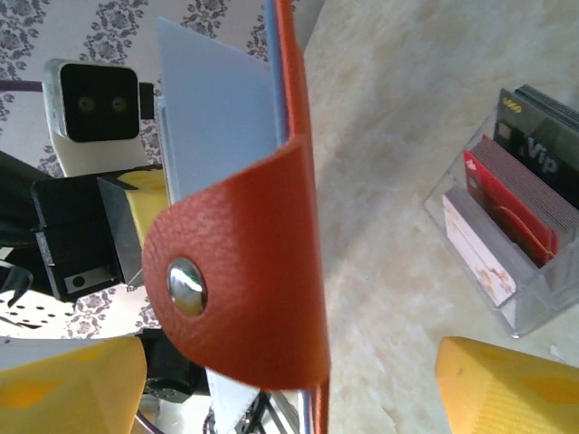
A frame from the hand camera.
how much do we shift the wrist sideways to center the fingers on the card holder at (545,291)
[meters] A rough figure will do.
0.15 m right or so.

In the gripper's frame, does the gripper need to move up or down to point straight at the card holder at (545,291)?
Shift down.

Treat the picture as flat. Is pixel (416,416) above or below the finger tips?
Pixel (416,416) appears below the finger tips in the picture.

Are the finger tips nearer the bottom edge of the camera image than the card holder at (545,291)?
Yes.

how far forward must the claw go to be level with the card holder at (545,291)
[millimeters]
95 mm in the pointing direction.

